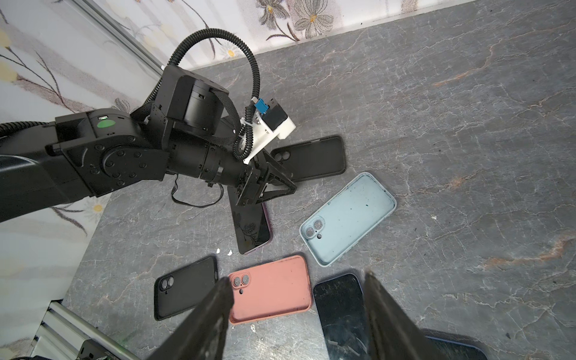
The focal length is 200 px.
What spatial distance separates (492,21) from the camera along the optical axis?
356 mm

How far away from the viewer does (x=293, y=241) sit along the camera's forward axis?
35.2cm

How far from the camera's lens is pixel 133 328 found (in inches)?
16.31

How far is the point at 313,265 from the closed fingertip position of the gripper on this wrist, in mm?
250

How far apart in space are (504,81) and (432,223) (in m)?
0.240

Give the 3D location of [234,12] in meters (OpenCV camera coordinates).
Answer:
(-0.162, -0.398, 0.543)

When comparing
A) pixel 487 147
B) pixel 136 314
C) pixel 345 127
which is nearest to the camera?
pixel 487 147

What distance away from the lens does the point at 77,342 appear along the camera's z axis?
449 mm

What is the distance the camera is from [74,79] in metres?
0.572

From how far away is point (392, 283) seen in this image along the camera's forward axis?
10.97 inches

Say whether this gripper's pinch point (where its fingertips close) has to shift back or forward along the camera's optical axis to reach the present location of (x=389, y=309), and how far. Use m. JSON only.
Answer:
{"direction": "back", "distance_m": 0.021}

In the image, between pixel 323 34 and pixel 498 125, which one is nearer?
pixel 498 125

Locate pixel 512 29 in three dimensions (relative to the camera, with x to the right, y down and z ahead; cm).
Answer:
(36.0, -22.3, 33.8)

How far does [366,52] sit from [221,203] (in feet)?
1.430

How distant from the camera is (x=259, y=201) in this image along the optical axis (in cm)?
33.4

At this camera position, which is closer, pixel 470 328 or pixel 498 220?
pixel 470 328

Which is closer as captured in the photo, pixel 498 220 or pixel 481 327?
pixel 481 327

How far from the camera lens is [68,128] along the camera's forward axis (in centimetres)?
21.3

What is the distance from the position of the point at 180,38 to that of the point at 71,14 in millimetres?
266

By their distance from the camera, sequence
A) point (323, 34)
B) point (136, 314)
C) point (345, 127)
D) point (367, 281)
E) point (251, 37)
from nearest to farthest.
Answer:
point (367, 281), point (345, 127), point (136, 314), point (323, 34), point (251, 37)

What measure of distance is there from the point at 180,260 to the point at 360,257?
0.367m

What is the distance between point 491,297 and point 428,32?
16.70 inches

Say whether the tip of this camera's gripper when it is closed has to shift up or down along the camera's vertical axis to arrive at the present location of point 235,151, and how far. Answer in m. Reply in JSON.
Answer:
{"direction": "up", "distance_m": 0.080}

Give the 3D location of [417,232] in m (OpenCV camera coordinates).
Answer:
(0.172, 0.079, 0.288)

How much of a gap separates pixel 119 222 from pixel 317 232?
56.0 cm

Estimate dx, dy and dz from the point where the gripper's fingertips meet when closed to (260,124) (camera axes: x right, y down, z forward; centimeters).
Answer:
(-4.9, -11.5, 20.0)

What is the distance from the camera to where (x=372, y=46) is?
437 mm
